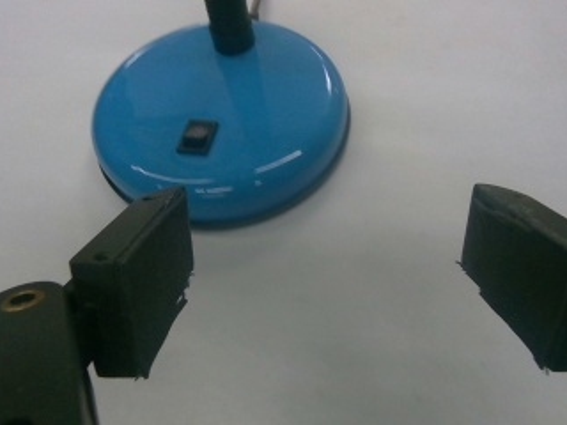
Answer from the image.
1. Any idea how wide the small black switch at (197, 135) is in mm? No need to be exact. Leave out the unit.
15
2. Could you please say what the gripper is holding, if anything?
Nothing, its jaws are empty.
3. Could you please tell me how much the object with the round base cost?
I'm sorry, but I can't tell its price from the photo.
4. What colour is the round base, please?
The round base is blue.
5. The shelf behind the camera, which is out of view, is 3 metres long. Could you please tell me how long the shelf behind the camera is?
The shelf behind the camera is 3 metres long.
